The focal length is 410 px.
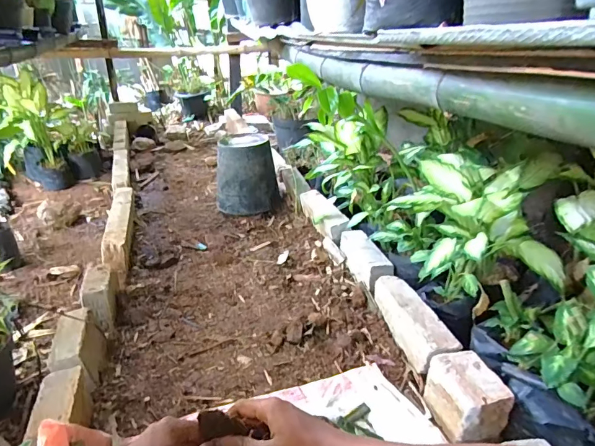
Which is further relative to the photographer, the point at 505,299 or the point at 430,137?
the point at 430,137

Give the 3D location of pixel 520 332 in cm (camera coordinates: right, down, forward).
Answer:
(50.5, 25.0, 98.8)

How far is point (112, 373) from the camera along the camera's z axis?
0.988m

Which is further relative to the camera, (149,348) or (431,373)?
(149,348)

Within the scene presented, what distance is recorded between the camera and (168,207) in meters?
2.017

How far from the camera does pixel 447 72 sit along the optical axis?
29.04 inches

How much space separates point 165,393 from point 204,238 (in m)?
0.826

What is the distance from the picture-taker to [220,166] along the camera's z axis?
1.896 m

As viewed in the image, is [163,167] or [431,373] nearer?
[431,373]

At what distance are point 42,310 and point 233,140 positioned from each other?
3.570 feet

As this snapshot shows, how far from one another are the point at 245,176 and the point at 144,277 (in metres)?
0.666

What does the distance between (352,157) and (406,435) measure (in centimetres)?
91.8

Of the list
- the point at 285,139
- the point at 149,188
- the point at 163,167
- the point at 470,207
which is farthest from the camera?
the point at 285,139

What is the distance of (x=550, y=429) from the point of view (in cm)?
81.3

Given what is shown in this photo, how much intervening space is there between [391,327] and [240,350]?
425 millimetres

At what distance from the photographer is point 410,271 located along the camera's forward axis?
50.17 inches

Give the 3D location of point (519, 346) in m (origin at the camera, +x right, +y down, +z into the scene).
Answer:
(0.450, 0.253, 0.883)

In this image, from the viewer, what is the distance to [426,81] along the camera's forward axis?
79.2cm

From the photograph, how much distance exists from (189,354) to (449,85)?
0.891 metres

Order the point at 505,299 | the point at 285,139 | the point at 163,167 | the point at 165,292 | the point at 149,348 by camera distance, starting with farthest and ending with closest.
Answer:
1. the point at 285,139
2. the point at 163,167
3. the point at 165,292
4. the point at 149,348
5. the point at 505,299

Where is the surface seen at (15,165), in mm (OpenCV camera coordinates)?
(-1662, -338, 2257)

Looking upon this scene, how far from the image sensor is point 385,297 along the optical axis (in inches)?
46.30

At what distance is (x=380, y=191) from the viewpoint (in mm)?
1395
